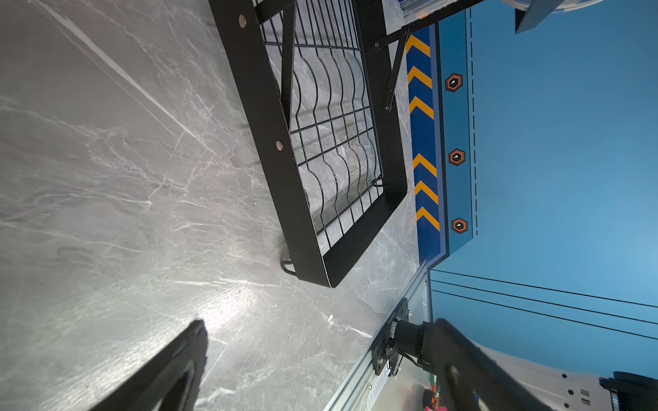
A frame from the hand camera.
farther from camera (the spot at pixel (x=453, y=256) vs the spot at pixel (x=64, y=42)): The spot at pixel (x=453, y=256).
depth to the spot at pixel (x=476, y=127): 64cm.
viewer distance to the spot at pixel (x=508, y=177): 62cm.
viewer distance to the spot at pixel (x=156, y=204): 19cm.
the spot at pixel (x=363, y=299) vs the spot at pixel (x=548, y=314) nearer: The spot at pixel (x=363, y=299).
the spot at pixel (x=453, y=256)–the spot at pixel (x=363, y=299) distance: 44cm.
